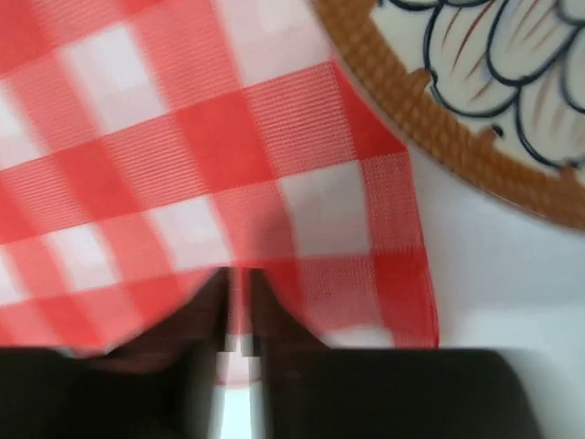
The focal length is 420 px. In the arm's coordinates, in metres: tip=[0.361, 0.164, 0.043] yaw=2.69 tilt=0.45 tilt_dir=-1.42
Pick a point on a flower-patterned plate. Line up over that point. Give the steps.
Flower-patterned plate: pixel (471, 58)
Spot straight below the gripper: (251, 254)
Offset right in the picture ≈ 0.061 m
Offset up in the picture ≈ 0.075 m
Picture right, in the arm's axes = (cos(yaw), sin(yaw)) = (cos(2.69), sin(2.69)) = (-0.900, 0.436)
Picture up, in the arm's axes = (-sin(yaw), cos(yaw)) = (-0.436, -0.900)
Move = offset right × picture right + offset up × picture up = 0.061 × (-0.900, 0.436) + 0.075 × (-0.436, -0.900) = (-0.088, -0.041) m
New position = tip + move = (0.361, 0.164) + (-0.088, -0.041) = (0.273, 0.123) m
Length of the move = √((-0.088)² + (-0.041)²) = 0.097 m
Lined up to begin with (within 0.02 m)? 0.097 ≥ 0.02, so no
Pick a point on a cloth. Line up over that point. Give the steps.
Cloth: pixel (122, 135)
Spot straight below the gripper: (251, 254)
Offset right in the picture ≈ -0.048 m
Offset up in the picture ≈ 0.044 m
Picture right, in the arm's axes = (cos(yaw), sin(yaw)) = (cos(2.69), sin(2.69)) = (-0.900, 0.436)
Picture up, in the arm's axes = (-sin(yaw), cos(yaw)) = (-0.436, -0.900)
Move = offset right × picture right + offset up × picture up = -0.048 × (-0.900, 0.436) + 0.044 × (-0.436, -0.900) = (0.024, -0.061) m
New position = tip + move = (0.361, 0.164) + (0.024, -0.061) = (0.385, 0.103) m
Length of the move = √(0.024² + (-0.061)²) = 0.066 m
Lined up to begin with (within 0.02 m)? 0.066 ≥ 0.02, so no
